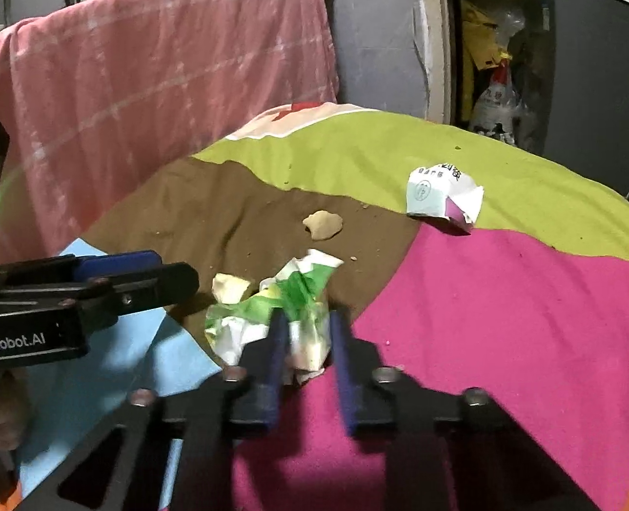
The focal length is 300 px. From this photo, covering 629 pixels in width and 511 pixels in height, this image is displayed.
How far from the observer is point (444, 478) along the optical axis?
1.72 inches

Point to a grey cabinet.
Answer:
(596,60)

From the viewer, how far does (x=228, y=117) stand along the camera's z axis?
0.386 metres

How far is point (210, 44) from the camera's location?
310 millimetres

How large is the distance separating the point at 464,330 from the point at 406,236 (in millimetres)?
73

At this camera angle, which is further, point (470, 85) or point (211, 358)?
point (470, 85)

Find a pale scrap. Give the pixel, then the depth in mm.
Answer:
(230,287), 145 mm

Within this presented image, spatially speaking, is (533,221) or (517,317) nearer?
(517,317)

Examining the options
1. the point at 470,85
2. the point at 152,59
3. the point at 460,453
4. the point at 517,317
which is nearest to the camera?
the point at 460,453

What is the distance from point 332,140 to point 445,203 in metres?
0.154

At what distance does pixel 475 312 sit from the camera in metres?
0.127

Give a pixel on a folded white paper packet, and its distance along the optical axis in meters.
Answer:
(442, 199), 0.165 meters

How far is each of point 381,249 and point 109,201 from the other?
0.969 feet

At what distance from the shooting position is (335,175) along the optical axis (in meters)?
0.238

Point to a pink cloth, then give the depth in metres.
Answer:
[152,75], 0.265 metres

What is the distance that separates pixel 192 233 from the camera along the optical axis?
0.657 feet

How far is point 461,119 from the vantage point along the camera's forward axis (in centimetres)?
126.7

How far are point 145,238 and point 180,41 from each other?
264 mm

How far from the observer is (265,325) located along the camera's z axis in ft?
0.419

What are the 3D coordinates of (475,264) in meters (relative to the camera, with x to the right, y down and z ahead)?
(0.088, 0.006, 0.147)

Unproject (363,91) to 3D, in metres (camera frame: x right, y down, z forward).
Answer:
(0.121, -0.394, 0.643)
